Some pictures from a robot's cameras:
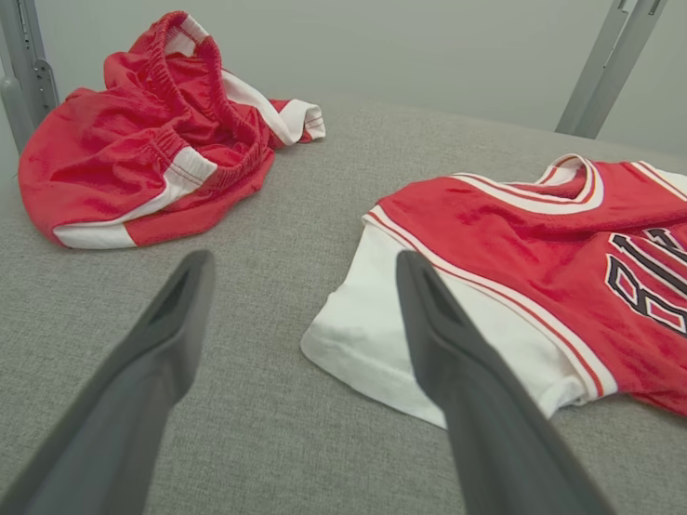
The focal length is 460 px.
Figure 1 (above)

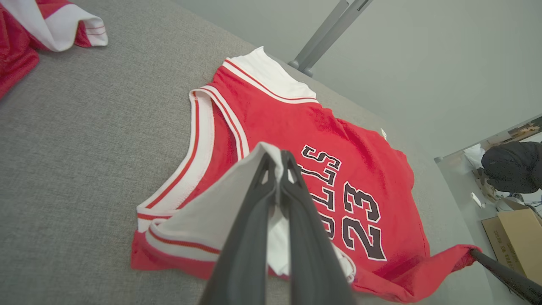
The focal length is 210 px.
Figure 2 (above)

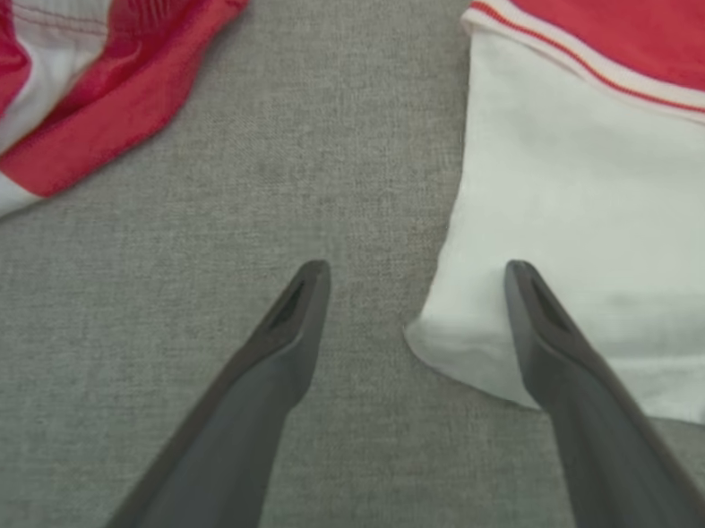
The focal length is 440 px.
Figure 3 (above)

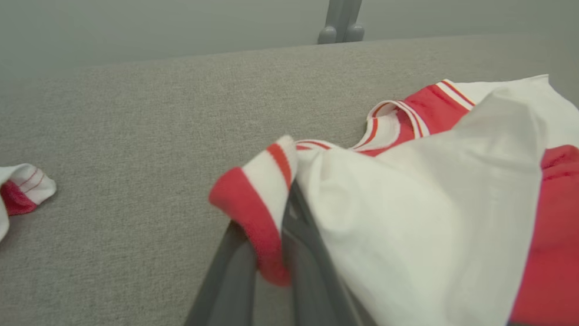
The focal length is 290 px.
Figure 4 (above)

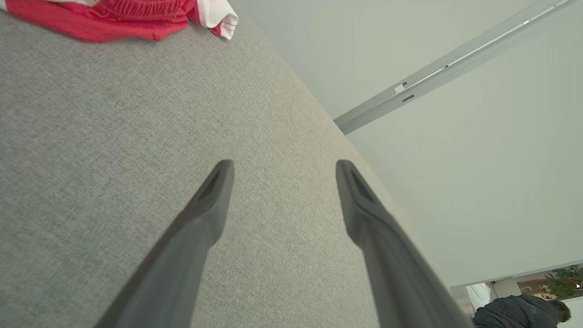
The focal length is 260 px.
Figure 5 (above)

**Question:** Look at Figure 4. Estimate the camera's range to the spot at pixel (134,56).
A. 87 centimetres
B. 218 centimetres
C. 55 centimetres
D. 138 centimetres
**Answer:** C.

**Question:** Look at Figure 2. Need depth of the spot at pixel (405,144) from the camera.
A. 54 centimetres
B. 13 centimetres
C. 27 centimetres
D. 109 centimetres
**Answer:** A.

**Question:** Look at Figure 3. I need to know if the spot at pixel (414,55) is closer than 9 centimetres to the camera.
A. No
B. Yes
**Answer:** A.

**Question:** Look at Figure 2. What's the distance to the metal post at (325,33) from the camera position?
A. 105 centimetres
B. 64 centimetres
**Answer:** B.

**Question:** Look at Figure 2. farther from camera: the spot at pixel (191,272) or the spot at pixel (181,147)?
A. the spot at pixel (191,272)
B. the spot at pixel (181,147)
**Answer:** B.

